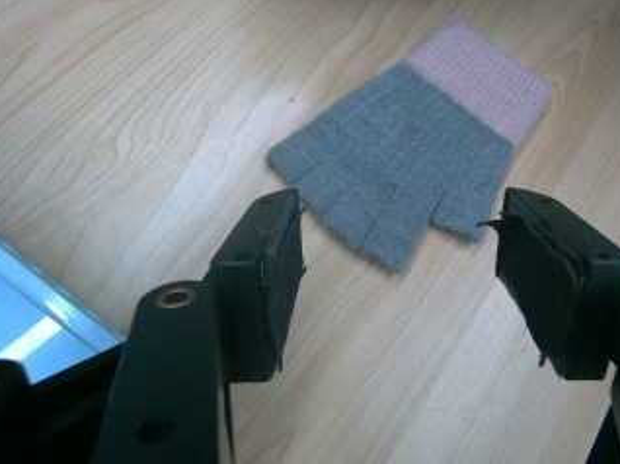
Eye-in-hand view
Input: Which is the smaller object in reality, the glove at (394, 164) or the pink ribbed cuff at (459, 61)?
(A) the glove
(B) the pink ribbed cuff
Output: (B) the pink ribbed cuff
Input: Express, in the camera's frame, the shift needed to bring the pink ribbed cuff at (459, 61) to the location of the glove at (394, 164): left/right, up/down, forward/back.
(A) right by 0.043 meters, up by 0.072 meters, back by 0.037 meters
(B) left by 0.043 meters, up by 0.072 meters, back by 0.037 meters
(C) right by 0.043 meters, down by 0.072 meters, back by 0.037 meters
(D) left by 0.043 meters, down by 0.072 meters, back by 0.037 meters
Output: (D) left by 0.043 meters, down by 0.072 meters, back by 0.037 meters
